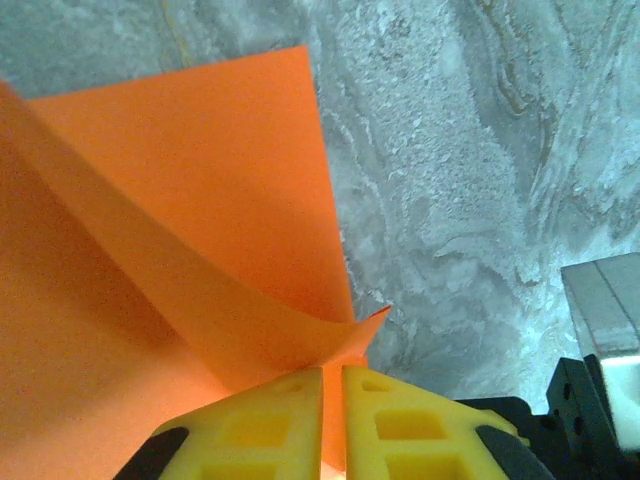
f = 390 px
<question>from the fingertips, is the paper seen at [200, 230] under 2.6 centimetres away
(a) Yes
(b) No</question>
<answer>b</answer>
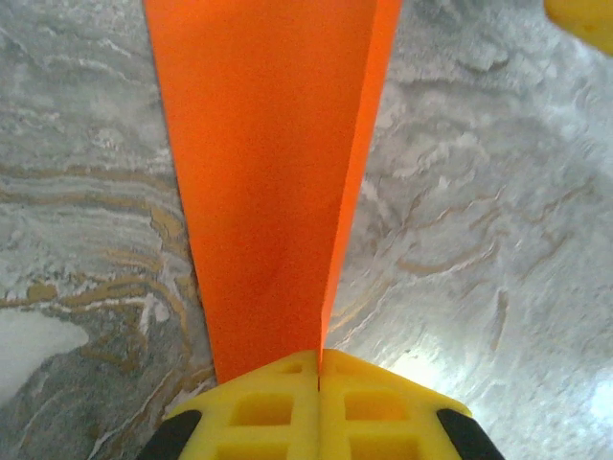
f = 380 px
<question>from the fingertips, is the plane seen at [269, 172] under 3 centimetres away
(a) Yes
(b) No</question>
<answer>b</answer>
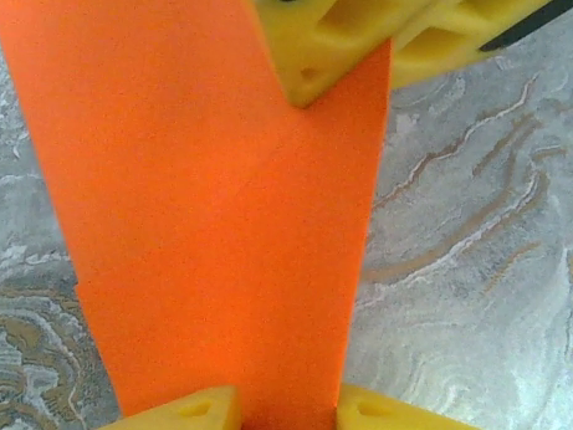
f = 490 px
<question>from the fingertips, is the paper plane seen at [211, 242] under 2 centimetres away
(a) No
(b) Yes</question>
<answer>a</answer>
